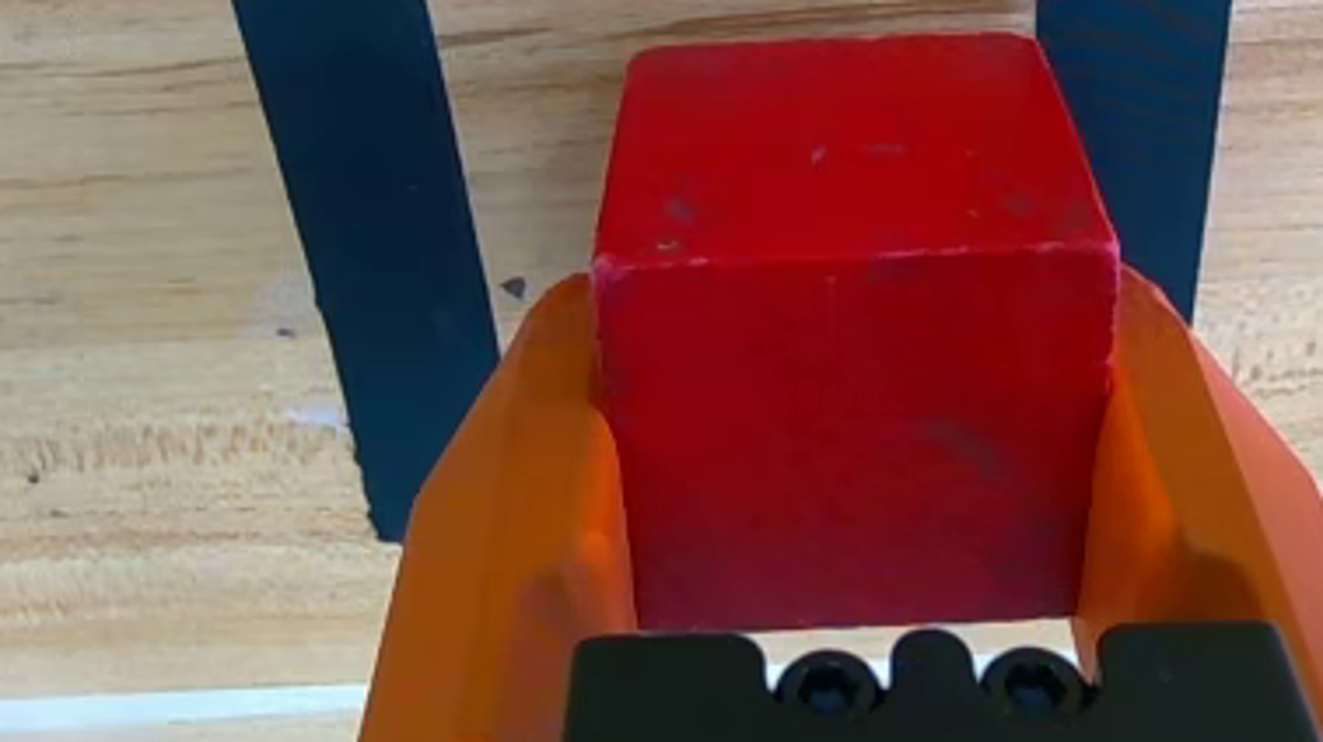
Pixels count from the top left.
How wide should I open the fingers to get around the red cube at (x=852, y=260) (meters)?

0.04 m or so.

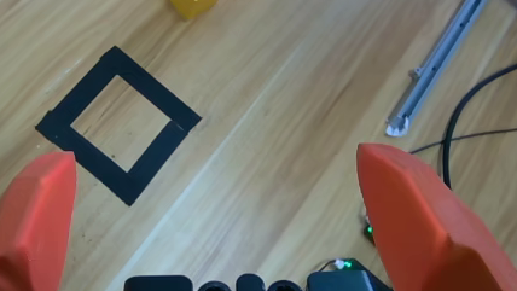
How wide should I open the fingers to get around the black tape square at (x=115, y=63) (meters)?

0.10 m or so.

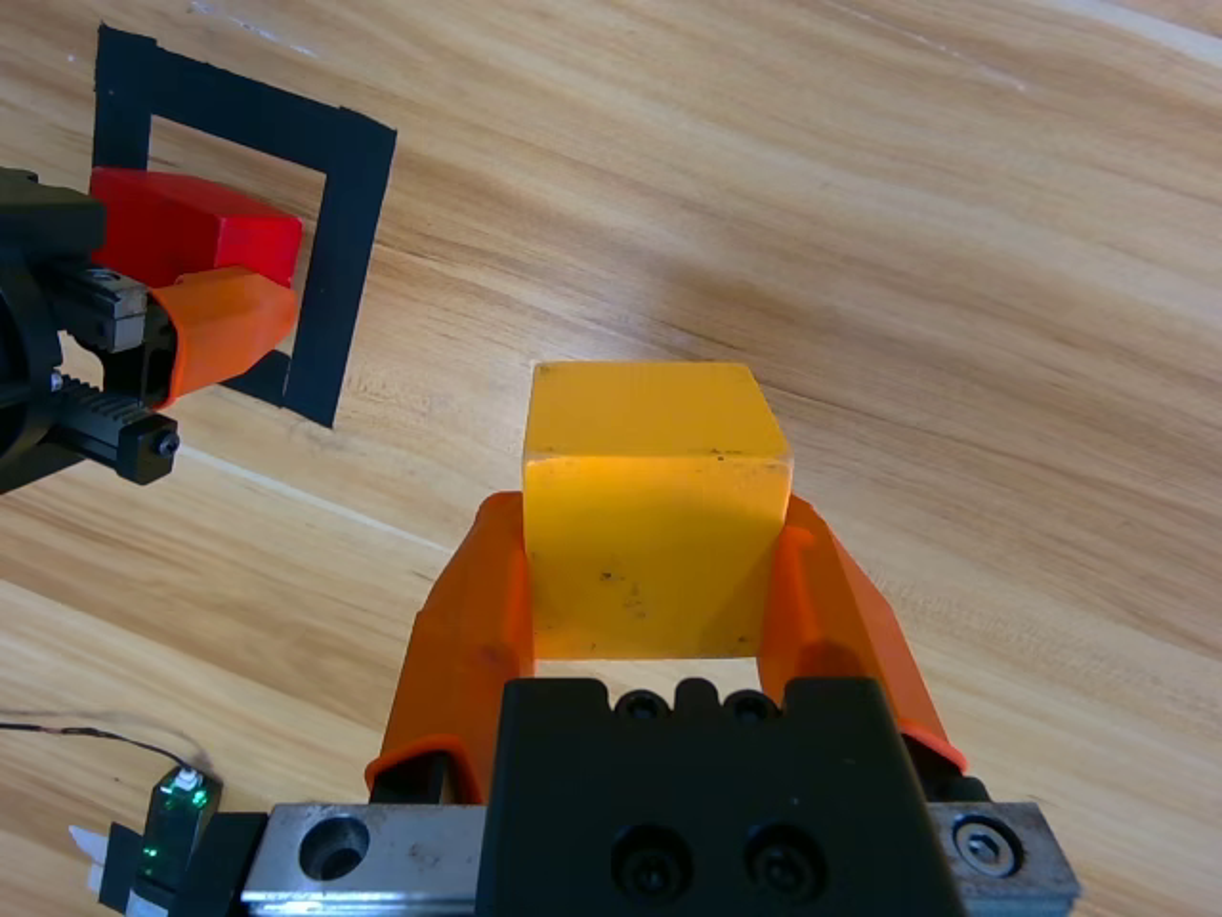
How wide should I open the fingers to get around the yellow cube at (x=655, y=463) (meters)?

0.04 m or so.

